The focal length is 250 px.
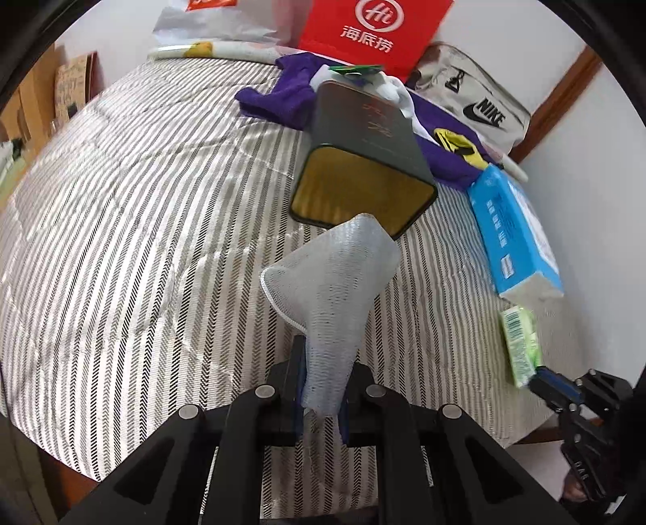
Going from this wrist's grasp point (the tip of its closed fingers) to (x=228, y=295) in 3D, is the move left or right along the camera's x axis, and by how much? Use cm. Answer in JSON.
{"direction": "left", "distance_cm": 4.8}

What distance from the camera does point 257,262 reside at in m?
0.139

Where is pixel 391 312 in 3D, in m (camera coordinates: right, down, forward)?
(0.046, 0.020, 0.154)

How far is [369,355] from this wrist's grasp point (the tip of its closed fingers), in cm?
3.1

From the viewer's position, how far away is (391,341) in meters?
0.146

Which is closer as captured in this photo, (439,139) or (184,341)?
(184,341)

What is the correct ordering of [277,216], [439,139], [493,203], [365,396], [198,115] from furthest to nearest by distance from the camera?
[439,139] → [493,203] → [198,115] → [277,216] → [365,396]

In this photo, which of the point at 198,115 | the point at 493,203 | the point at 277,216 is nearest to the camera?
the point at 277,216

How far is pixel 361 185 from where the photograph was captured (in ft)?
0.424

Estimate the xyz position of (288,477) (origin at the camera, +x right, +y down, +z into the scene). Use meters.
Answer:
(-0.015, 0.098, 0.095)

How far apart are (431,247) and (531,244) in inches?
4.20

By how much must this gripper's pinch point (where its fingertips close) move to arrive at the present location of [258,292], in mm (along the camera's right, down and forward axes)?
(-33, -28, 1)

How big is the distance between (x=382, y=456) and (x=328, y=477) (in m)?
0.072

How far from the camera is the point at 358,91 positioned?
162 millimetres

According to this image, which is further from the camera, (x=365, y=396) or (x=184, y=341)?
(x=184, y=341)

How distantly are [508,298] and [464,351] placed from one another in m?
0.097

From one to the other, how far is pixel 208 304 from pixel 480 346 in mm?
202

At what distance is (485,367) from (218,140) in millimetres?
293

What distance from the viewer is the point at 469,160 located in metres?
0.283

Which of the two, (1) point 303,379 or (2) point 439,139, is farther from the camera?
(2) point 439,139

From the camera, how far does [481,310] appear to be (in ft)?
0.613

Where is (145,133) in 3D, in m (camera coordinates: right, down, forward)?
(-0.157, -0.133, 0.154)

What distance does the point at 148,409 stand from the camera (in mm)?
87

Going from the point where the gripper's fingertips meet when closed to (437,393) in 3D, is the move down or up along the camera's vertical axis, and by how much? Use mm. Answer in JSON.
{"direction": "down", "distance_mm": 40}

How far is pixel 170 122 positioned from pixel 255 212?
145mm

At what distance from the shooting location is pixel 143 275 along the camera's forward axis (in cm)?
11.3

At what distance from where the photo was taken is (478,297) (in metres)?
0.192
